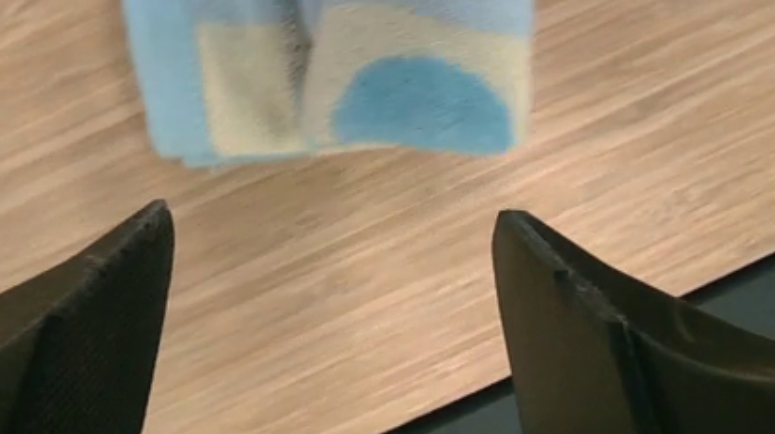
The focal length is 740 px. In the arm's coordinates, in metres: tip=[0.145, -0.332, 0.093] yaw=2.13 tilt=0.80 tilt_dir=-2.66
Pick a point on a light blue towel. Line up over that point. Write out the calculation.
Light blue towel: at (315, 12)
Where the gripper would land: (320, 175)
Error right in the picture: about -0.003 m
Error up in the picture: about 0.048 m
Picture right, in the arm's axes = (cos(yaw), sin(yaw)) = (cos(2.13), sin(2.13)) = (-0.531, 0.848)
Picture up, in the arm's axes = (-sin(yaw), cos(yaw)) = (-0.848, -0.531)
Move = error right * picture right + error up * picture up = -0.003 * (-0.531, 0.848) + 0.048 * (-0.848, -0.531) = (-0.039, -0.028) m
Goal = tip + move = (0.145, -0.332) + (-0.039, -0.028) = (0.106, -0.360) m
Distance to move = sqrt((-0.039)^2 + (-0.028)^2) = 0.048 m
Lined up before moving (within 0.02 m)? 0.048 >= 0.02, so no
